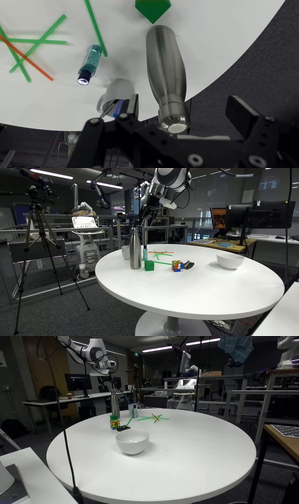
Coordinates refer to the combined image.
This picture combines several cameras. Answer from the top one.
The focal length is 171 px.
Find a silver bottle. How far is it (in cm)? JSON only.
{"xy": [166, 67], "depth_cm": 27.0}
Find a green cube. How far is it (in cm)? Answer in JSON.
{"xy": [153, 9], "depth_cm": 34.7}
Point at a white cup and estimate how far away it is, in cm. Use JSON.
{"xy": [121, 90], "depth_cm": 49.1}
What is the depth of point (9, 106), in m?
0.608
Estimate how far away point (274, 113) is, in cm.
202.5
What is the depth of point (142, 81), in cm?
54.0
